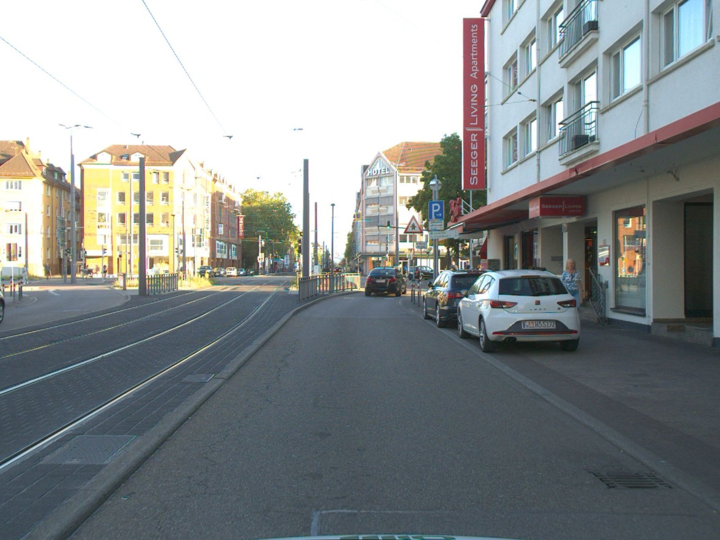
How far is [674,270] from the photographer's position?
1594cm

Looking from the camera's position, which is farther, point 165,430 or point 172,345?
point 172,345

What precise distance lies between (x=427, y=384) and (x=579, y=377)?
2.21 meters

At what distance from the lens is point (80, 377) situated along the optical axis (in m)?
9.55

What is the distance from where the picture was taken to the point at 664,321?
1577 cm

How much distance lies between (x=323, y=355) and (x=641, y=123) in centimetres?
921

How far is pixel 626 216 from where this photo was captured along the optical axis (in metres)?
18.3

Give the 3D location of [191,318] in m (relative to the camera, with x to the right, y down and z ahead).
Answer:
(-4.75, 1.31, 20.51)

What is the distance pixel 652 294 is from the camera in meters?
16.0

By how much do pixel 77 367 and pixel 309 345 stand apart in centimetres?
479

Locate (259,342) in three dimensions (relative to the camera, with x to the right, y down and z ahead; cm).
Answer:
(-195, 134, 1410)

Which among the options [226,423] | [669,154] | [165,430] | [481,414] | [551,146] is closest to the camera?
[165,430]

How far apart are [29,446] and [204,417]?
1.82 meters

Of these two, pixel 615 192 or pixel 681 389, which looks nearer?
pixel 681 389

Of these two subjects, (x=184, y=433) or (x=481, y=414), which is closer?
(x=184, y=433)

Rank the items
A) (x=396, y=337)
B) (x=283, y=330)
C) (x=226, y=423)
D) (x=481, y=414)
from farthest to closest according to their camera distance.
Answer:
(x=283, y=330) > (x=396, y=337) > (x=481, y=414) > (x=226, y=423)

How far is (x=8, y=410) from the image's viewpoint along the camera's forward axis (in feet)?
24.2

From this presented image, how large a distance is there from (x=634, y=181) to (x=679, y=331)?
12.9 ft

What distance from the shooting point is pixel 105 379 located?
30.8 ft

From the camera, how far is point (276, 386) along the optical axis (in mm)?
9341

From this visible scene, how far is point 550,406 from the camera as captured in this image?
8302mm

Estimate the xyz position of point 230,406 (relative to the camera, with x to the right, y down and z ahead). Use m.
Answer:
(-1.45, 1.44, 8.10)

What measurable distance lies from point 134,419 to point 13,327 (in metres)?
13.8
